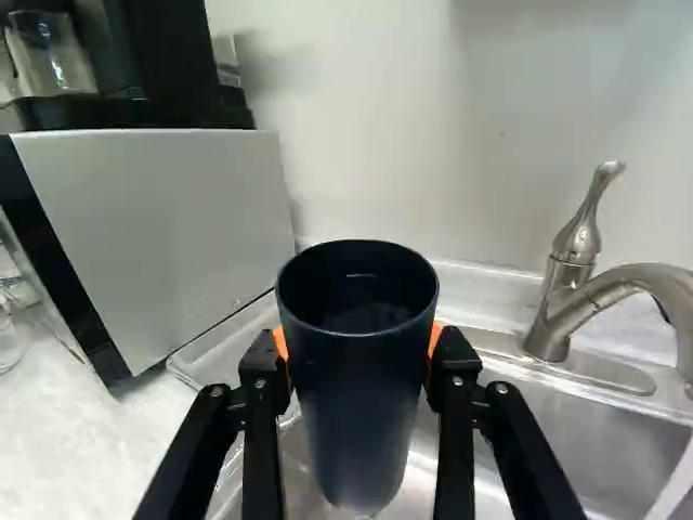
What depth does the camera see the sink at pixel (564, 434) at in centimeters? Return JSON. Answer: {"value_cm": 35.0}
Taking depth into account, what's the distance between point (569, 337) and point (301, 332) in centimeters? Return JSON. Answer: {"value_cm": 38.0}
If you stretched a string from the sink at pixel (564, 434) straight to point (501, 312), how long would it be in centimeters? Return JSON. Answer: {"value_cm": 19.1}
Which is the closer of the two, point (76, 204) or point (242, 53)? Return JSON. Answer: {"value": "point (76, 204)"}
Point (301, 332) vs point (501, 312), which is nearer the lens? Return JSON. Answer: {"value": "point (301, 332)"}
Measure the straight-line distance from point (630, 132) to point (76, 204). I need it in centimeters. Return JSON. Answer: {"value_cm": 65.4}
Range to point (569, 337) in centimeters? Return JSON. Answer: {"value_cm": 32.6}
